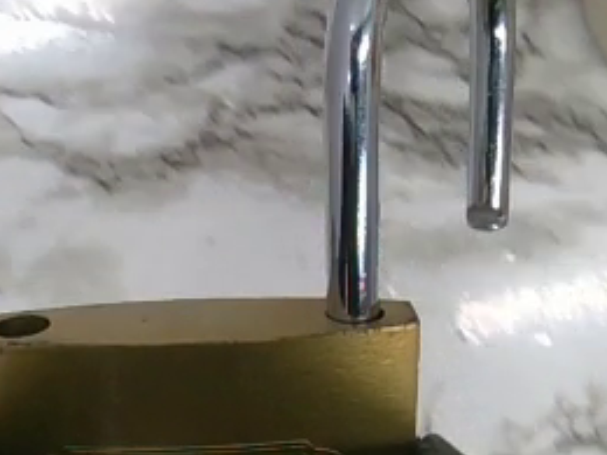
Q1. I want to know how far the surface at (521, 222) is from the camera. Tell me briefly.
A1. It's 270 millimetres away.

Q2. What's the camera's distance to the surface at (323, 166)? Tell me briefly.
A2. 259 millimetres.

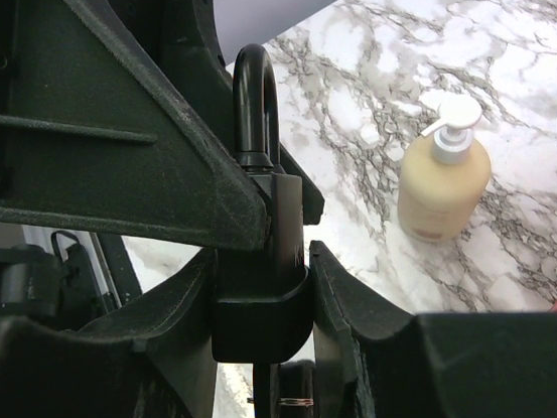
Q3. I want to know how far the black padlock near (262, 311) is from the camera. Tell me briefly.
A3. It's 100 millimetres away.

Q4. What's the camera's distance to the surface at (369, 185)? Tell me briefly.
A4. 483 millimetres.

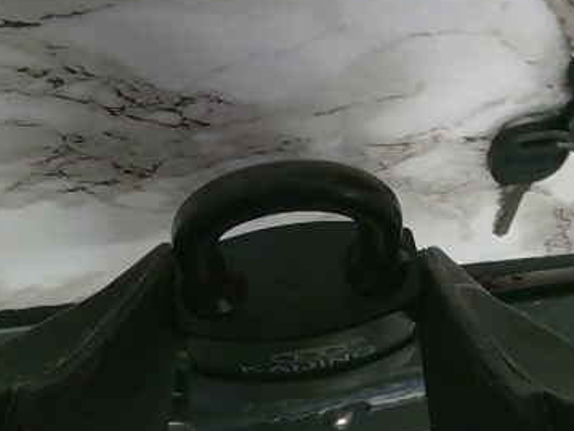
Q5. I want to know how far the black padlock near (292, 266) is from the camera. Tell me briefly.
A5. It's 130 millimetres away.

Q6. What's the camera's distance to the surface at (45, 348)? Tell me briefly.
A6. 88 millimetres.

